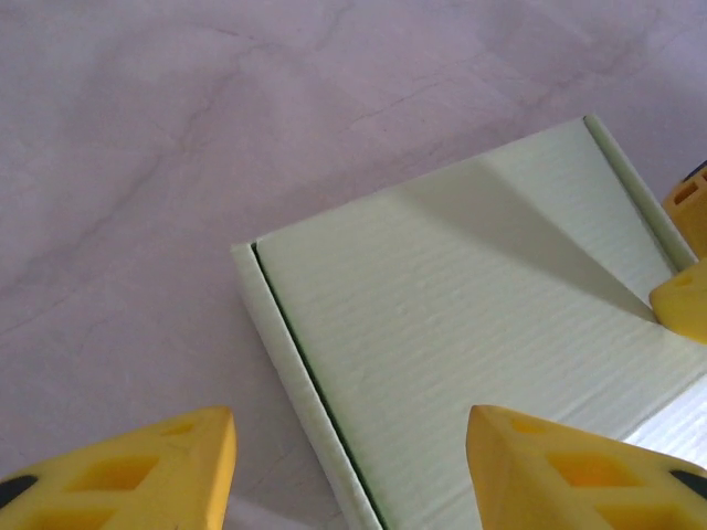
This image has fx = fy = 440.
the paper box at x=464, y=298 left-right offset from the gripper axis = Right: 4 cm.
remaining stroke from the gripper tips to the paper box at x=464, y=298 = 5 cm.
